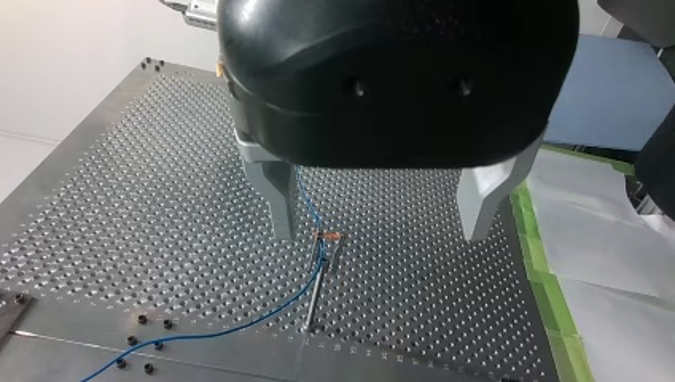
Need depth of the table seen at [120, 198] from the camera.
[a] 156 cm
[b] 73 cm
b

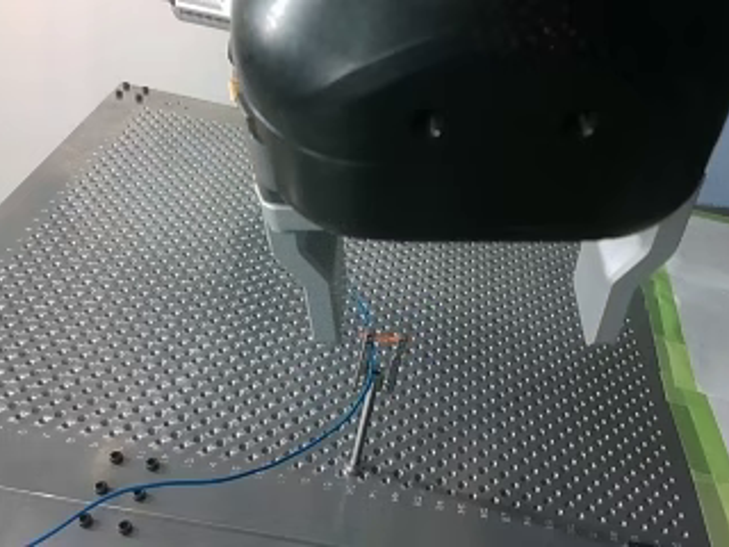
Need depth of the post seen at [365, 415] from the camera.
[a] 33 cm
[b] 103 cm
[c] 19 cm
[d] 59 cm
d

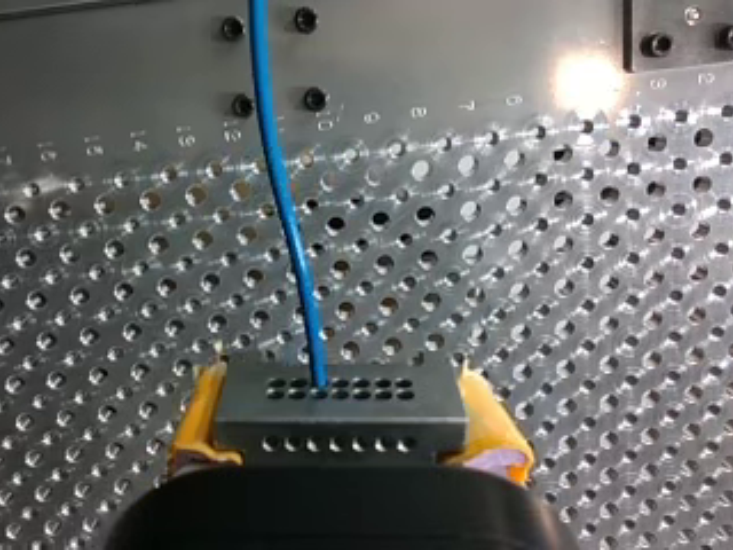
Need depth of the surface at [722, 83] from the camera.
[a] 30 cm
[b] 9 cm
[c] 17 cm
a

